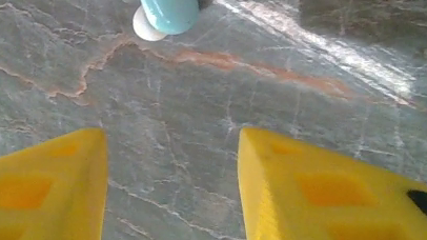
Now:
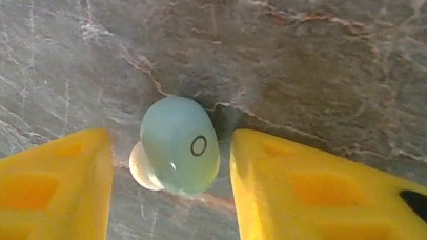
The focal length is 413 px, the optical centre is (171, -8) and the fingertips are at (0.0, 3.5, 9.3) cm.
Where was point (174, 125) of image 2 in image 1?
out of view
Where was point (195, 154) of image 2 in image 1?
out of view
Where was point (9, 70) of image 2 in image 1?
out of view
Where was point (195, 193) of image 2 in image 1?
[183, 41]
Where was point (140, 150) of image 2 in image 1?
[139, 12]
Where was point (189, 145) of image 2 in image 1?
out of view
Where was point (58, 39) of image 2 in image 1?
out of view
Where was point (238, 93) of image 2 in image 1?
out of view
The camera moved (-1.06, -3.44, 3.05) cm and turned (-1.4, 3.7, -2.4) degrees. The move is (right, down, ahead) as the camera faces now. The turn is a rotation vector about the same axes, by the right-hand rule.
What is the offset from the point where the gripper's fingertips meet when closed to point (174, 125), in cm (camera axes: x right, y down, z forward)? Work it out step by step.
Match in image 1: out of view, so can't triangulate
Estimated depth ≈ 8.3 cm
Right of the camera = (x - centre x) · depth / focal length = (174 - 171) · 8.3 / 413 = 0.1 cm
Down from the camera = (y - centre y) · depth / focal length = (125 - (-8)) · 8.3 / 413 = 2.7 cm
From the fingertips = (right, down, depth) - fingertips = (0.1, 2.7, 8.3) - (0.0, 3.5, 9.3) = (0.1, -0.8, -1.0) cm
Between the fingers? maybe
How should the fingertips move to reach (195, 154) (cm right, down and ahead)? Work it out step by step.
Match in image 1: out of view, so can't triangulate
Estimated depth ≈ 8.3 cm
Right of the camera = (x - centre x) · depth / focal length = (195 - 171) · 8.3 / 413 = 0.5 cm
Down from the camera = (y - centre y) · depth / focal length = (154 - (-8)) · 8.3 / 413 = 3.3 cm
From the fingertips = (right, down, depth) - fingertips = (0.5, 3.3, 8.3) - (0.0, 3.5, 9.3) = (0.5, -0.2, -1.0) cm
Between the fingers? yes
